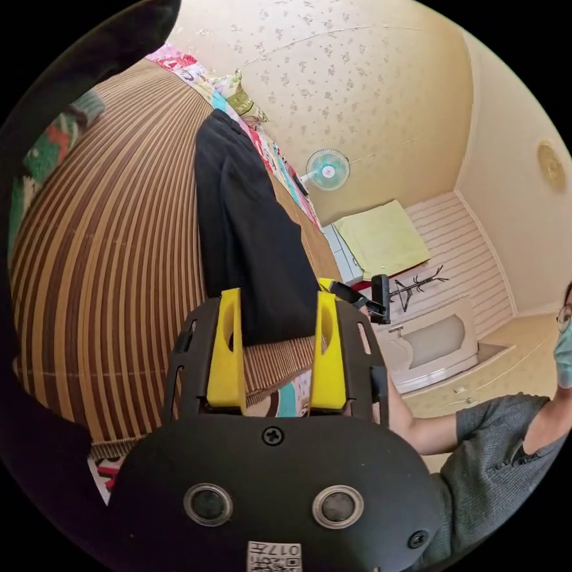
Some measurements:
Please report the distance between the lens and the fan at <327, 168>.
155 cm

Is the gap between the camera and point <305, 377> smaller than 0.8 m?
yes

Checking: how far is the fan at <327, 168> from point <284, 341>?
180 cm

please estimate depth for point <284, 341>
33 cm

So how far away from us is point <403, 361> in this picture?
230 cm

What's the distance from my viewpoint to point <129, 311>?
12 cm

